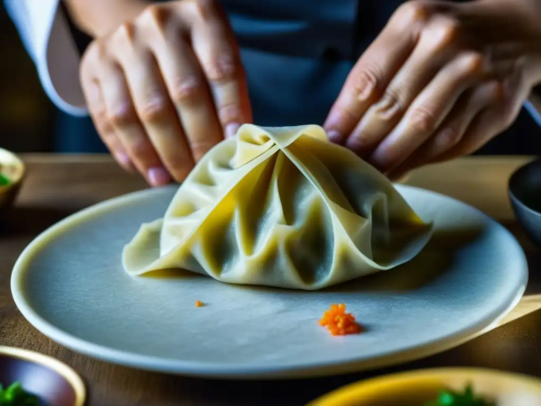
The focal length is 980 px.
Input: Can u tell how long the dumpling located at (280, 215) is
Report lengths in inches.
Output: That's around 5.4 inches.
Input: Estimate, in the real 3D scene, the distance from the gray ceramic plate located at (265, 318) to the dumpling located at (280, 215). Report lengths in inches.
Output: It comes to 2.5 inches.
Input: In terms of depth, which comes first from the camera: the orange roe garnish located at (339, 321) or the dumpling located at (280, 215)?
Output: The orange roe garnish, I think.
